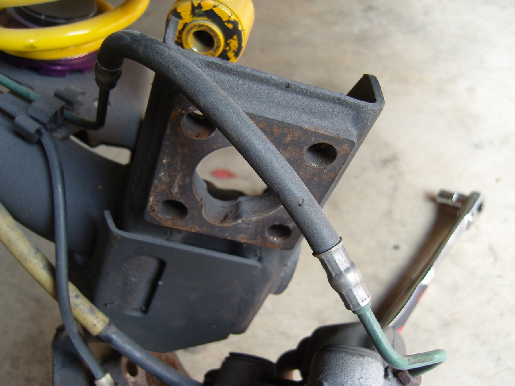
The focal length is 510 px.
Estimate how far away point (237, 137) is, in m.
0.177
